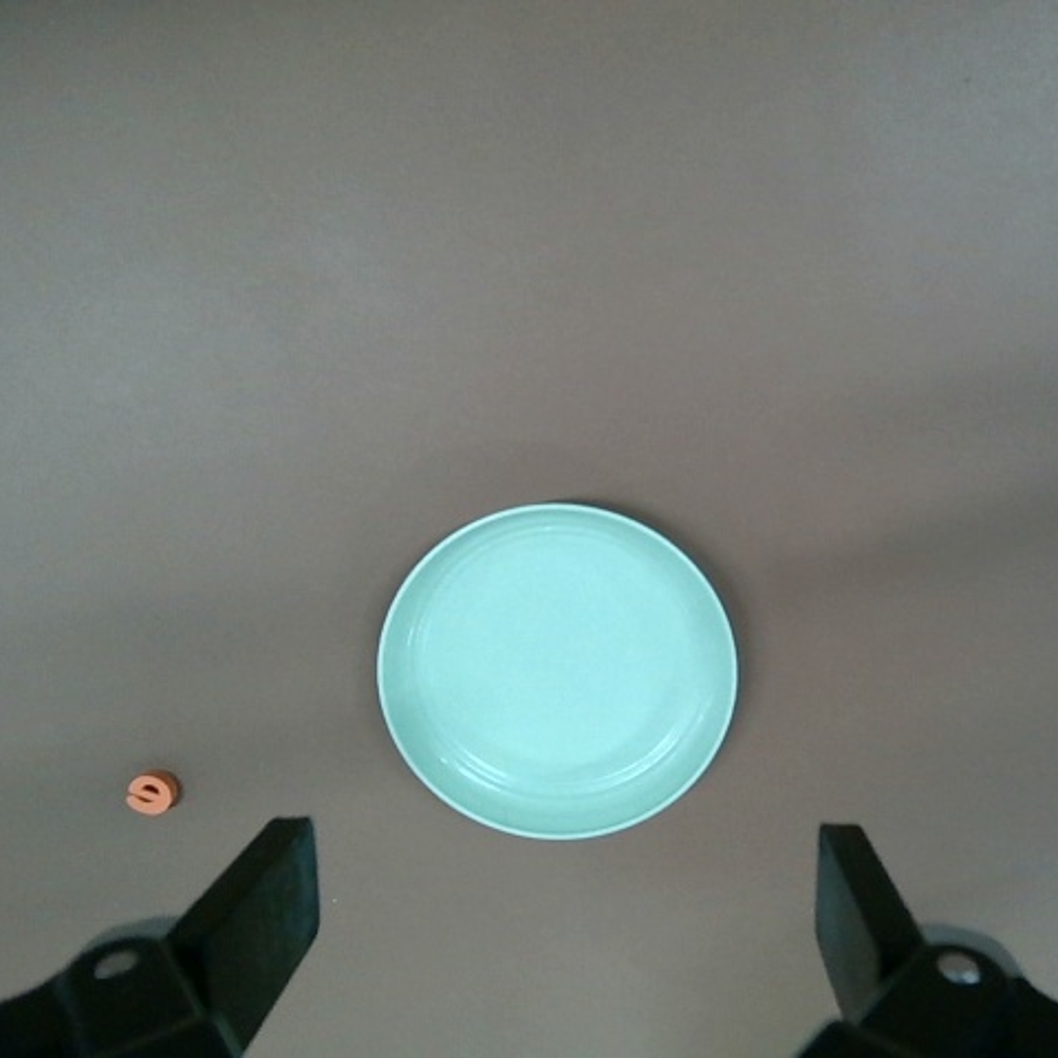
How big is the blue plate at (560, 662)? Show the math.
Actual span: about 19.7 cm
Edges: (380, 672), (735, 672)
Apparent span = 735 - 380 = 355 px
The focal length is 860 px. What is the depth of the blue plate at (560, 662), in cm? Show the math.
Depth = focal length * actual span / apparent span = 860 * 19.7 / 355 = 47.7 cm
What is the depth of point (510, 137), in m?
0.427
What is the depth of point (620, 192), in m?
0.434
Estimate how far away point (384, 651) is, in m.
0.466
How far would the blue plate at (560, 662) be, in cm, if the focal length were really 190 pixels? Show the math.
Depth = focal length * actual span / apparent span = 190 * 19.7 / 355 = 10.5 cm
